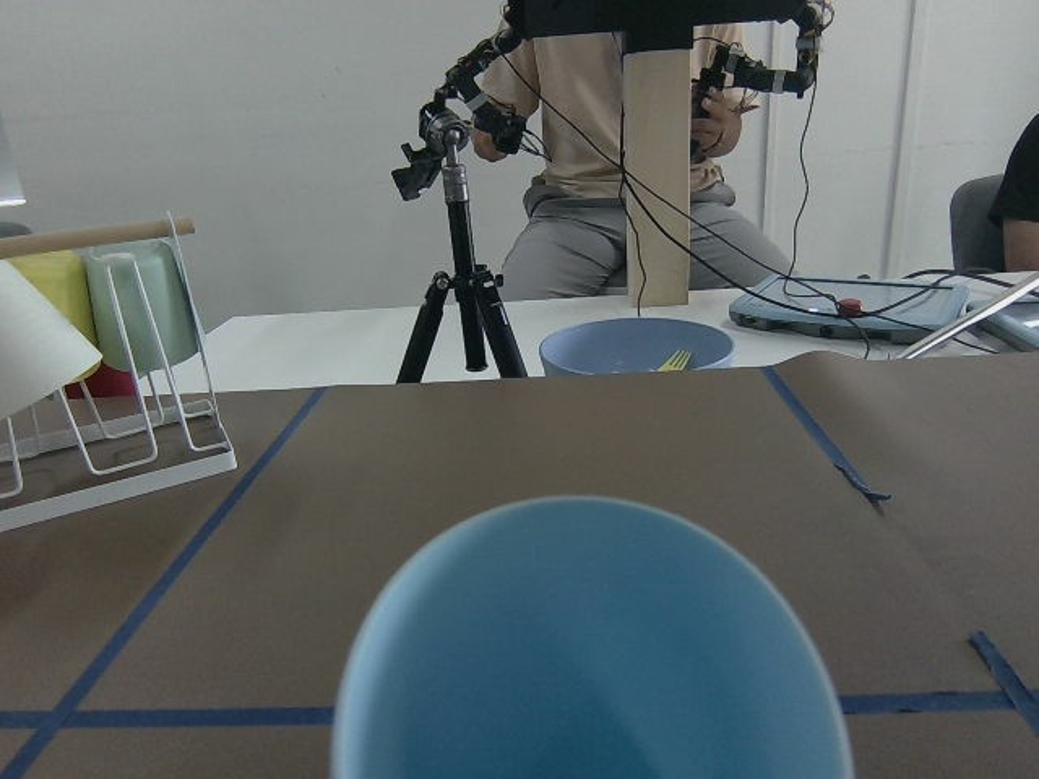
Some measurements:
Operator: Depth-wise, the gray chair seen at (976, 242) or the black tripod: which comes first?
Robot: the black tripod
